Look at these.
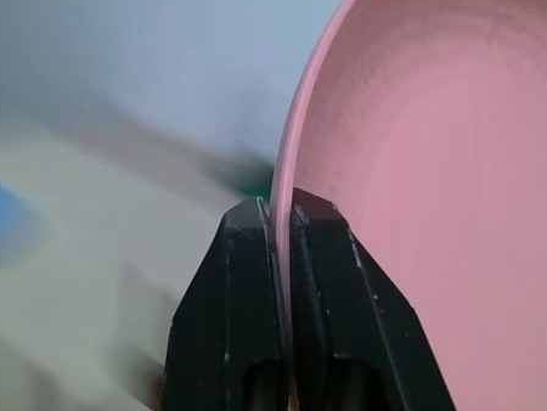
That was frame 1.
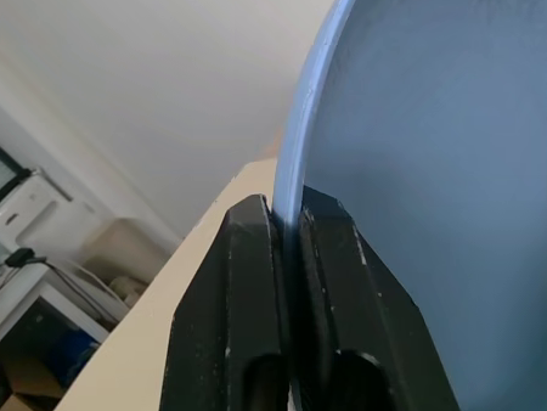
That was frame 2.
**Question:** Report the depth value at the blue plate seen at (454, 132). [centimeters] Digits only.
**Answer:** 14.8

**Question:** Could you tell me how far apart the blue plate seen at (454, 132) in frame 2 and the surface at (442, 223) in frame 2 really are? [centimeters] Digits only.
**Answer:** 2.7

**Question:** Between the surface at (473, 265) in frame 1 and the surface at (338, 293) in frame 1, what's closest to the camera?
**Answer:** surface at (338, 293) in frame 1

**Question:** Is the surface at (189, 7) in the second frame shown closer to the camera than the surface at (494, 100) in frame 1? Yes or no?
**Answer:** No.

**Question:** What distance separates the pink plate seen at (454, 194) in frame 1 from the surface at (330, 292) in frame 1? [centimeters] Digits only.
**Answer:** 8.7

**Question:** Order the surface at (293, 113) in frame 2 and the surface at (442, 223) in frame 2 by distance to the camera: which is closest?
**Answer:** surface at (293, 113) in frame 2

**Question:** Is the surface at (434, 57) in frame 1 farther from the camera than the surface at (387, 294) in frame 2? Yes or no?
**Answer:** Yes.

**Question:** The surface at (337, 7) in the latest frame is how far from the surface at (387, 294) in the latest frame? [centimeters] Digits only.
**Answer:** 5.2

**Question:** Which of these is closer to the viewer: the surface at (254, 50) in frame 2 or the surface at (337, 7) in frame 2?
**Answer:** surface at (337, 7) in frame 2

